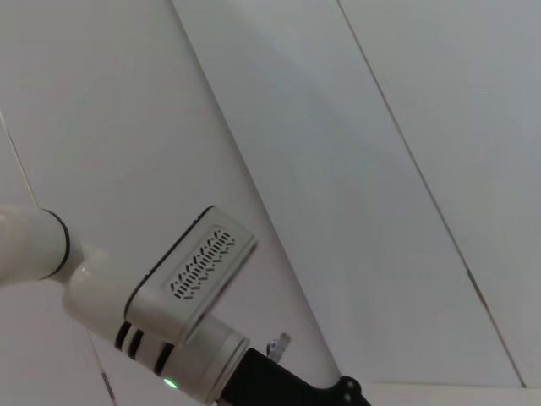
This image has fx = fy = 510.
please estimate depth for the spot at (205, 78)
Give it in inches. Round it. about 41in
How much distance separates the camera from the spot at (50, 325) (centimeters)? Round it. about 81cm
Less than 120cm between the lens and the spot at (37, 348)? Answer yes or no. yes
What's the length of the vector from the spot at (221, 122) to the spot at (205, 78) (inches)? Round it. about 4in
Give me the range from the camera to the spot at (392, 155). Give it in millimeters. about 700mm
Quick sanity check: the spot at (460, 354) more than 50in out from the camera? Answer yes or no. no
